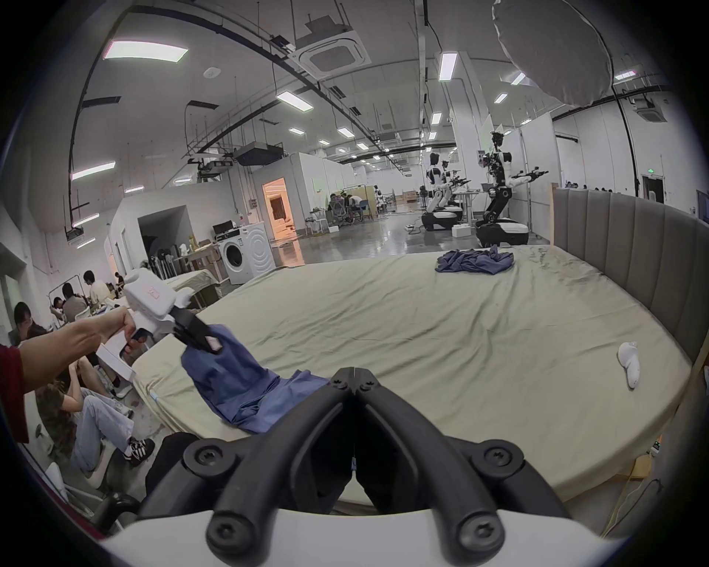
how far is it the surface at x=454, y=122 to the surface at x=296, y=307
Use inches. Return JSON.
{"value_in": 265.5}
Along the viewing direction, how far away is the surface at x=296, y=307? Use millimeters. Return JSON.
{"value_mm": 782}
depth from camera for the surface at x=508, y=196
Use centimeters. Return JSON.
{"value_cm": 203.1}
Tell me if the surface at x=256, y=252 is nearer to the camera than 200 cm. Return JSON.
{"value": false}
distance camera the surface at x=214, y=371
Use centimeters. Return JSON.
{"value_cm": 30.2}
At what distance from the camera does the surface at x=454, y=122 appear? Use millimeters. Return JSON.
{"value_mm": 4425}
